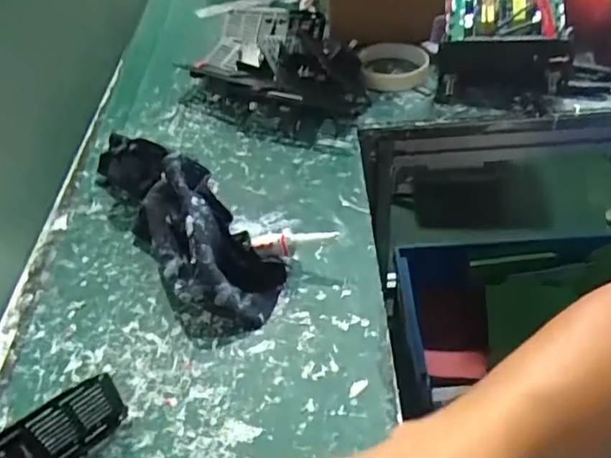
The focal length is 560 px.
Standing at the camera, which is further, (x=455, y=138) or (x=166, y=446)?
(x=455, y=138)

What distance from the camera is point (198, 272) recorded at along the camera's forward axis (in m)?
0.389

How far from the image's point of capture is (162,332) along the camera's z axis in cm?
41.0

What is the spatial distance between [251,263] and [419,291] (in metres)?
0.695

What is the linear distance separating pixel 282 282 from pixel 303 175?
136mm

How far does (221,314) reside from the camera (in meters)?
0.407

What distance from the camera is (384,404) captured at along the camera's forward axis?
36.2cm

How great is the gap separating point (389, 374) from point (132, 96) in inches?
17.51

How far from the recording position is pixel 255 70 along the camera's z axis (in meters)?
0.637

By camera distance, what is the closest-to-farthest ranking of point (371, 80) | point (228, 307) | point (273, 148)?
point (228, 307), point (273, 148), point (371, 80)

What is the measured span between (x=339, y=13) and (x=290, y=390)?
0.604 metres

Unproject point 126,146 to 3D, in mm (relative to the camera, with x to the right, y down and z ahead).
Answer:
(-152, -70, 476)

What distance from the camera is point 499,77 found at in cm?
59.9

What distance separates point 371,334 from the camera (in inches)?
15.74

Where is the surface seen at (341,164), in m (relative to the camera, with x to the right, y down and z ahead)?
(0.035, -0.063, 0.545)

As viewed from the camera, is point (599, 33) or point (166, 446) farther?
point (599, 33)

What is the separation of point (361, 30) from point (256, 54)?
0.884ft

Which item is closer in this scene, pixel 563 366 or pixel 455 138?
pixel 563 366

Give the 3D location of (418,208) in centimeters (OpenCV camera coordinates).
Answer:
(33.4, -6.0, 165.5)

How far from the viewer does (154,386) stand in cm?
37.6

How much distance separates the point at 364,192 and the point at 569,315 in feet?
0.716

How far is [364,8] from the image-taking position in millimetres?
766

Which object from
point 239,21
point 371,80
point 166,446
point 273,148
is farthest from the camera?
point 239,21
